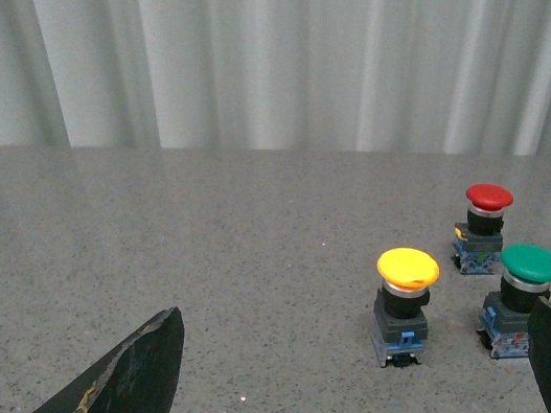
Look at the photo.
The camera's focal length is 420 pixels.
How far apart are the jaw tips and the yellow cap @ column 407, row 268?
About 0.166 m from the yellow cap @ column 407, row 268.
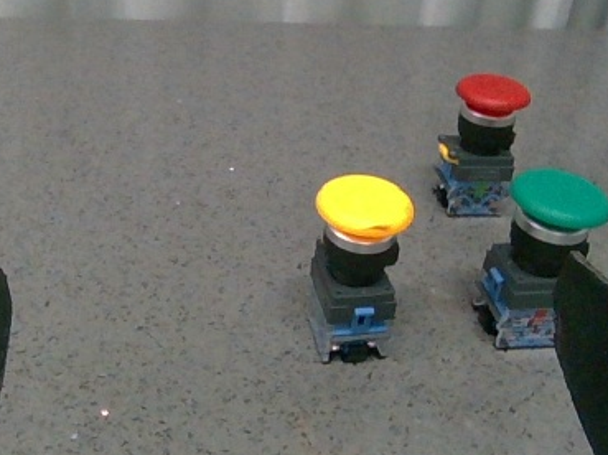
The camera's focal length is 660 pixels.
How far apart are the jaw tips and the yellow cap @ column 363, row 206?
About 0.165 m from the yellow cap @ column 363, row 206.
